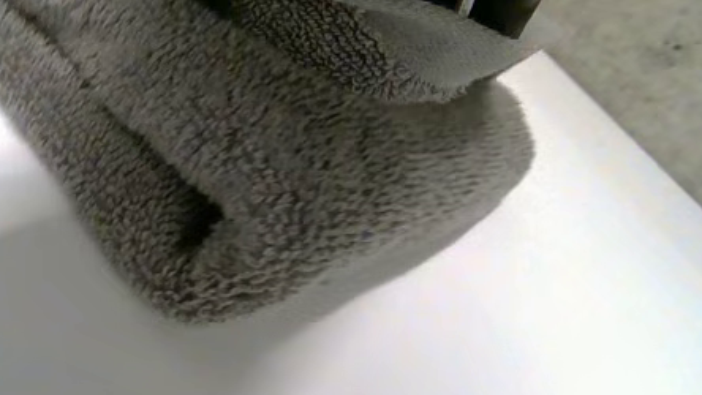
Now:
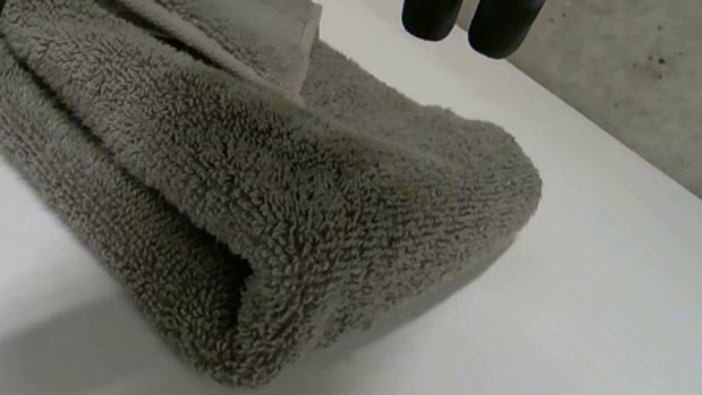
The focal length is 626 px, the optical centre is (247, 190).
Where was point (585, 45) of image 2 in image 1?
[601, 20]
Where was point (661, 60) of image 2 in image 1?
[677, 47]
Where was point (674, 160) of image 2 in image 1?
[670, 152]
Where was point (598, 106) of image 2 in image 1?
[603, 86]
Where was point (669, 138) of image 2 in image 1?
[670, 128]
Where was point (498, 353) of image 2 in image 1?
[462, 319]
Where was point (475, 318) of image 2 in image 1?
[443, 280]
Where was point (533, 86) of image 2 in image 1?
[540, 56]
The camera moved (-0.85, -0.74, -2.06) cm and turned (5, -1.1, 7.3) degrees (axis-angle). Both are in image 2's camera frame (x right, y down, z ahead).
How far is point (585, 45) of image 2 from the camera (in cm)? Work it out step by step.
Same point in image 1: (601, 20)
Lens distortion: small
Without the rotation = (601, 20) rotated by (-5, 1.1, -7.3) degrees = (588, 32)
Disparity in y = 32 − 45 = -13 px
Pixels from centre = 32 − 190 = -158 px
Depth = (focal length × move down − pixels from centre × move ahead) / disparity = (626 × (-0.74) − (-158) × (-2.06)) / (-13) = (-463.24 − 325.48) / (-13) = -788.72 / (-13) = 60.7 cm
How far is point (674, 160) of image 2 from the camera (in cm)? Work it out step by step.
Same point in image 1: (670, 152)
Lens distortion: small
Without the rotation = (670, 152) rotated by (-5, 1.1, -7.3) degrees = (681, 152)
Disparity in y = 152 − 160 = -8 px, too small to triangulate
Depth ≈ 57.1 cm
